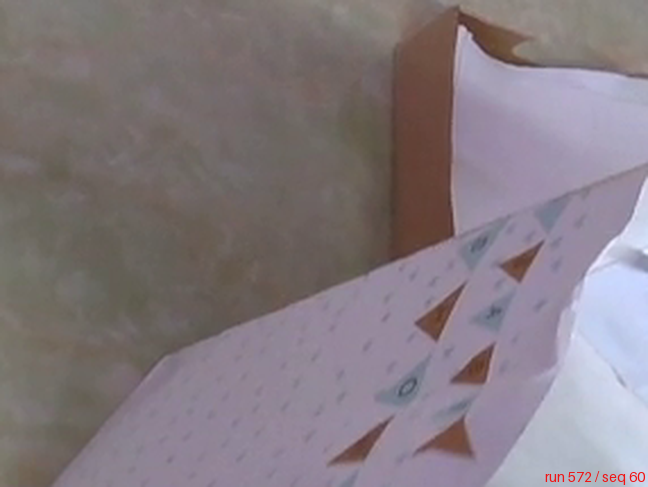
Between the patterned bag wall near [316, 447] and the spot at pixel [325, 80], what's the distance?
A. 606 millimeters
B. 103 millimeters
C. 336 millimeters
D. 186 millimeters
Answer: C
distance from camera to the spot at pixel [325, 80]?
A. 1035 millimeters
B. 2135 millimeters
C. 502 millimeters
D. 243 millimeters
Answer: C
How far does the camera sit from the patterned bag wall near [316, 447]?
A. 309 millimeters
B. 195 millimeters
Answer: B
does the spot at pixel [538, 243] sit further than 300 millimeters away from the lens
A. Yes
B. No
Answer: B
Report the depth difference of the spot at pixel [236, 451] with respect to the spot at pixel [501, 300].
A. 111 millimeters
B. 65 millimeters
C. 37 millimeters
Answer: C
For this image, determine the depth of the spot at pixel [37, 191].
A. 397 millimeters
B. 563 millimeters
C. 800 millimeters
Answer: A
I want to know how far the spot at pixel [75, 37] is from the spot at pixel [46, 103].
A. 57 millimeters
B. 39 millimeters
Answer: B
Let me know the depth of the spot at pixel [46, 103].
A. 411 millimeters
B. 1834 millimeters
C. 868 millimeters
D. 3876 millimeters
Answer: A
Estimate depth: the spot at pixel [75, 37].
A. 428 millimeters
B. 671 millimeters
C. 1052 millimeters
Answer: A
